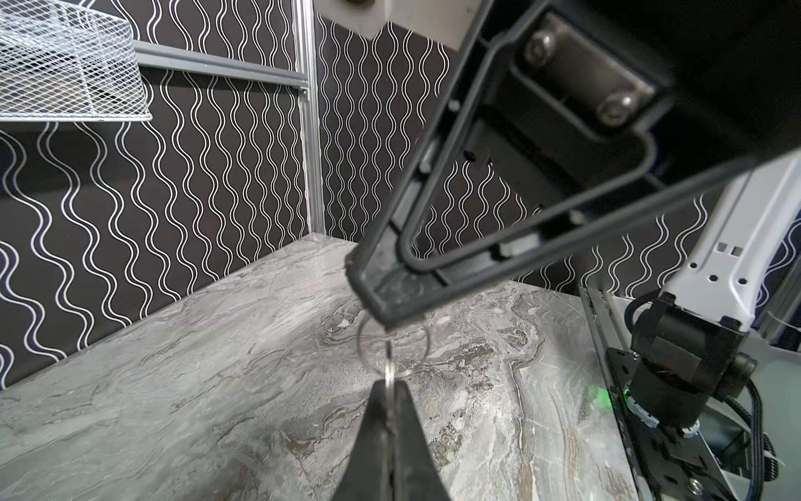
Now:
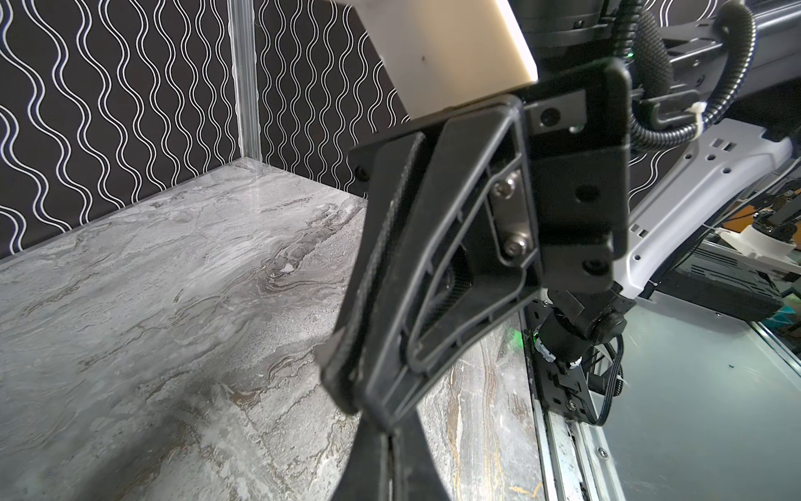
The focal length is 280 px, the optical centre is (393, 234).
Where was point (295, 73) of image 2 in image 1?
[351, 159]
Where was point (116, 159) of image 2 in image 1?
[216, 241]
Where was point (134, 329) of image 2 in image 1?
[215, 377]
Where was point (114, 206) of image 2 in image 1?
[212, 279]
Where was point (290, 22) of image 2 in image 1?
[346, 121]
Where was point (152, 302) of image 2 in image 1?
[231, 354]
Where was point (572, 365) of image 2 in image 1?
[686, 432]
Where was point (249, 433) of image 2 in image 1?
[302, 484]
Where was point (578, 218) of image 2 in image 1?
moved
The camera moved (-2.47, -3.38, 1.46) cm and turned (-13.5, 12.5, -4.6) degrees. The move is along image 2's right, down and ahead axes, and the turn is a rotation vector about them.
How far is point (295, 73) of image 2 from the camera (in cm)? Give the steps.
Same point in image 1: (351, 159)
Lens distortion: small, but non-square pixels can throw off triangulation
Depth ≈ 65.8 cm
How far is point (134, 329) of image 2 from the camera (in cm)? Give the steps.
Same point in image 1: (215, 377)
Lens distortion: small, but non-square pixels can throw off triangulation
Depth ≈ 33.4 cm
